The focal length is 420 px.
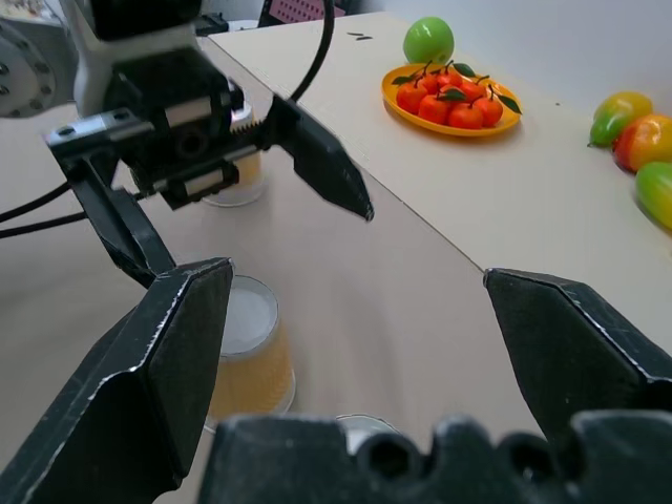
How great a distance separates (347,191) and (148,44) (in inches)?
3.71

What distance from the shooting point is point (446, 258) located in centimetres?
37.2

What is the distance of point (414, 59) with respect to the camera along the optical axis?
63.8cm

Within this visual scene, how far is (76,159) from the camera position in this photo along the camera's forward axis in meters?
0.139

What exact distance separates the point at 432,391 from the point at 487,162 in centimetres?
31.5

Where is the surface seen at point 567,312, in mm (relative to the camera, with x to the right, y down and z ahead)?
(41, 11, 72)

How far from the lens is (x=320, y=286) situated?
333 mm

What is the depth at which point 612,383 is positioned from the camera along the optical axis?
6.2 centimetres

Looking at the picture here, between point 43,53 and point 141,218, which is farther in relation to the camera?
point 43,53

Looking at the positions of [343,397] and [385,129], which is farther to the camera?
[385,129]

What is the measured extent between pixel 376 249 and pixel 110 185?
0.842 feet

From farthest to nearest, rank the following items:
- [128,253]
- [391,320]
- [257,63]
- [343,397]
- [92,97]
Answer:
[257,63] > [391,320] > [343,397] > [92,97] > [128,253]

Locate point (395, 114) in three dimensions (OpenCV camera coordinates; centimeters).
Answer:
(8.3, -18.0, 55.3)

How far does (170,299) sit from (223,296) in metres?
0.028

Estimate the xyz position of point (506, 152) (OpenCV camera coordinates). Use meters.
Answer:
(0.214, -0.121, 0.514)

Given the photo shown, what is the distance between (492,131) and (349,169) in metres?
0.406

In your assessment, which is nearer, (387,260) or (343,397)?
(343,397)

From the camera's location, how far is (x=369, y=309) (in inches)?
12.66

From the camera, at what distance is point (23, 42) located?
201 millimetres

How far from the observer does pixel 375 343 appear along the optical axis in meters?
0.301

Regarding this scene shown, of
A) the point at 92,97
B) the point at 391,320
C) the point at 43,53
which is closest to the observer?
the point at 92,97

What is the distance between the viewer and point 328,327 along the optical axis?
306mm
